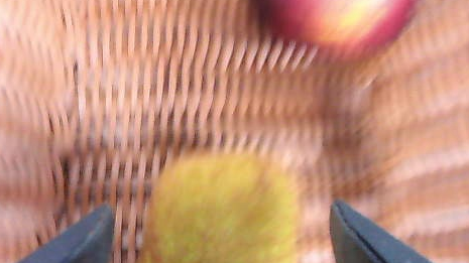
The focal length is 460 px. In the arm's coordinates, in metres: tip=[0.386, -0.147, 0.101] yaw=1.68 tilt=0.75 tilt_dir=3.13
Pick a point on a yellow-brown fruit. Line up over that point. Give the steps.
Yellow-brown fruit: at (218, 251)
Spot straight below the gripper: (220, 225)
Error right in the image ≈ 0.000 m
Error up in the image ≈ -0.007 m
Image right, in the arm's axes = (cos(yaw), sin(yaw)) = (cos(1.68), sin(1.68)) = (-0.109, 0.994)
Image up, in the arm's axes = (-sin(yaw), cos(yaw)) = (-0.994, -0.109)
Move = error right × image right + error up × image up = 0.000 × (-0.109, 0.994) + (-0.007) × (-0.994, -0.109) = (0.007, 0.001) m
Target = tip + move = (0.386, -0.147) + (0.007, 0.001) = (0.393, -0.146) m
Length of the move = √(0.007² + 0.001²) = 0.007 m
Lined up to begin with (within 0.02 m)? 0.007 < 0.02, so yes
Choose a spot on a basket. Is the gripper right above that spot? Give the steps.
Basket: at (15, 117)
Spot straight below the gripper: (220, 225)
Error right in the image ≈ -0.070 m
Error up in the image ≈ 0.039 m
Image right, in the arm's axes = (cos(yaw), sin(yaw)) = (cos(1.68), sin(1.68)) = (-0.109, 0.994)
Image up, in the arm's axes = (-sin(yaw), cos(yaw)) = (-0.994, -0.109)
Move = error right × image right + error up × image up = -0.070 × (-0.109, 0.994) + 0.039 × (-0.994, -0.109) = (-0.031, -0.074) m
Target = tip + move = (0.386, -0.147) + (-0.031, -0.074) = (0.355, -0.221) m
Length of the move = √((-0.031)² + (-0.074)²) = 0.080 m
Lined up (within 0.02 m)? 0.080 ≥ 0.02, so no
